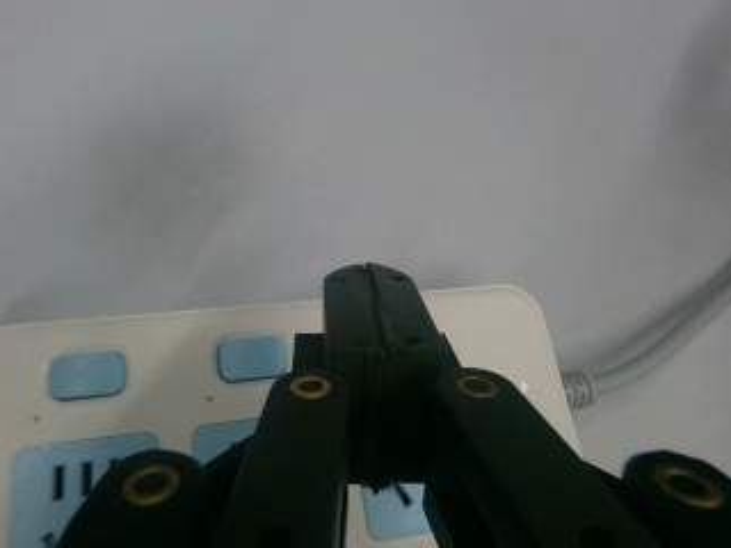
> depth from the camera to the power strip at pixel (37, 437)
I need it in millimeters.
124 mm
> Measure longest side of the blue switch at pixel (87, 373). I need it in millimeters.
19 mm
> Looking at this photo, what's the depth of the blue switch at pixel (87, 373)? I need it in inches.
5.1 in
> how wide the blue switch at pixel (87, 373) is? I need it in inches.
0.5 in
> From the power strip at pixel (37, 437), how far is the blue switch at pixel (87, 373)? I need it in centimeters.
1.9 cm
